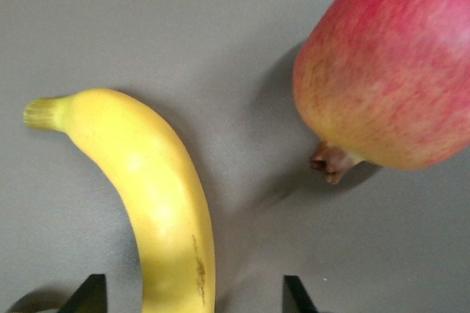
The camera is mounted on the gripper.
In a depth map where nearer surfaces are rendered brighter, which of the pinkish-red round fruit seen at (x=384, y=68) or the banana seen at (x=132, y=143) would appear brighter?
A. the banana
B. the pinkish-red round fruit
B. the pinkish-red round fruit

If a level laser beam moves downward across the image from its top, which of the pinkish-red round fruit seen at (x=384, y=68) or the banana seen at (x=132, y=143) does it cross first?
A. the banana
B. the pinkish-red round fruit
B. the pinkish-red round fruit

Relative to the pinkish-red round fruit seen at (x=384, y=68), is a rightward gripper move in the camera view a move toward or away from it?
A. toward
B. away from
A. toward

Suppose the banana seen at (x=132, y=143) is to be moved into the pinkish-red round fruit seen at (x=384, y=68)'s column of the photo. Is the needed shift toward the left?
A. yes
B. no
B. no

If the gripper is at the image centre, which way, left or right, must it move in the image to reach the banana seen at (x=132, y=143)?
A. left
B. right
A. left

